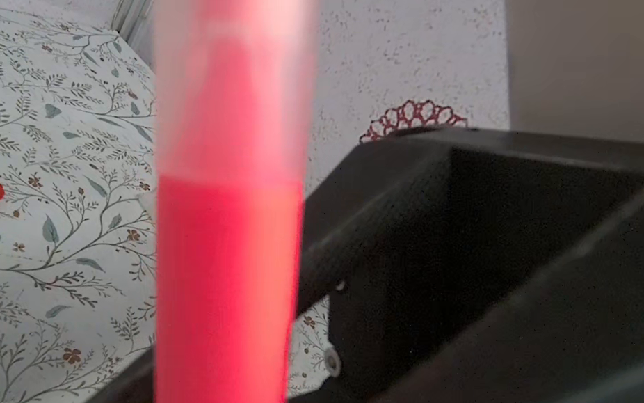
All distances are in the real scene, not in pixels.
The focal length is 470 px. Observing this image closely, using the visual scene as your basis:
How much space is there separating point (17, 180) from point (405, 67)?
0.514 meters

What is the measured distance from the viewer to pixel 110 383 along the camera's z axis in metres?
0.063

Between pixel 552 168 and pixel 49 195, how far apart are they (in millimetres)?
437

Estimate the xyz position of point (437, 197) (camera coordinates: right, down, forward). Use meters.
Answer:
(0.021, 0.000, 0.100)

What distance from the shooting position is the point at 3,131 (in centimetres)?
42.6

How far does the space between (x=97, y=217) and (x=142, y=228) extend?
52 millimetres

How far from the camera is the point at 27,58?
547 millimetres

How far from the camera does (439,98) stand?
0.691 m

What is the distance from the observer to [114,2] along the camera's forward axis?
80.1 cm

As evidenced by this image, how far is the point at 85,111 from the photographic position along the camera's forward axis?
1.817 feet

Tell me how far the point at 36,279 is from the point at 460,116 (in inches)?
21.74

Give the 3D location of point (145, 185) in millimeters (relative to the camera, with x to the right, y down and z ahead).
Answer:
(-212, -18, 529)

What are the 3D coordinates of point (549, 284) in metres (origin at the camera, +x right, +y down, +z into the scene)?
(0.025, 0.009, 0.060)

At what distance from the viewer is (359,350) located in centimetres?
10.4

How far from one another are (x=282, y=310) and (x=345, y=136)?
0.699 metres

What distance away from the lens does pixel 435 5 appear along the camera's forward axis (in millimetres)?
680

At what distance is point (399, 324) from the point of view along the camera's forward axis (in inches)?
3.97
